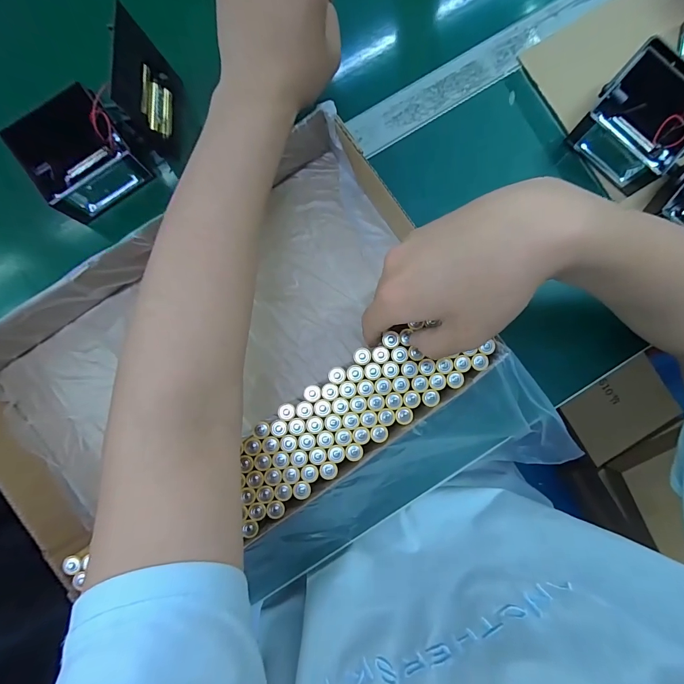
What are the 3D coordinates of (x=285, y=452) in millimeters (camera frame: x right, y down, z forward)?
(-42, 87, 278)

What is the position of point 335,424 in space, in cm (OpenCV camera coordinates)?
(-0.3, 6.5, 27.7)

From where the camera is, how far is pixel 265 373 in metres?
0.330

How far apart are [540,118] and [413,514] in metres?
0.414

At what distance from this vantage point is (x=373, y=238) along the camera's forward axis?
33.3 centimetres

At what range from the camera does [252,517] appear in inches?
10.79

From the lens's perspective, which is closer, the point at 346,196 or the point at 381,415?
the point at 381,415

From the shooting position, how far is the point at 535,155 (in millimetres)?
339

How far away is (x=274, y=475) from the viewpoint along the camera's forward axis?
276 millimetres

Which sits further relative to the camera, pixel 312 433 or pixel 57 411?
pixel 57 411

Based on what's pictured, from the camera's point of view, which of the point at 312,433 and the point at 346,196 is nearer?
the point at 312,433

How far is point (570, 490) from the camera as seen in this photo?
0.949 m

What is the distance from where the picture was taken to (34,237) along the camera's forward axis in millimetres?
1251

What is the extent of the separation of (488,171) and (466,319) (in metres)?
0.228

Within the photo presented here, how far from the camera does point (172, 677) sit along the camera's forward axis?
139mm

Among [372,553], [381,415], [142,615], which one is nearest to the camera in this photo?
[142,615]

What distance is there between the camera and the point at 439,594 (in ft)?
0.888

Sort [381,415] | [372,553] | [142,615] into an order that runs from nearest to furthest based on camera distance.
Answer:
[142,615], [381,415], [372,553]

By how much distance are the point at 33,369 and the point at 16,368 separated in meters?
0.018

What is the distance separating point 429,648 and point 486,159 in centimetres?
41.2

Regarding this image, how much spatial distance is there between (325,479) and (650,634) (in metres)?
0.208

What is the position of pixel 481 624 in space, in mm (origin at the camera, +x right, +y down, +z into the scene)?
(93, 186, 220)

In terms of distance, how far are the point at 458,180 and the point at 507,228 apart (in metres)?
0.207
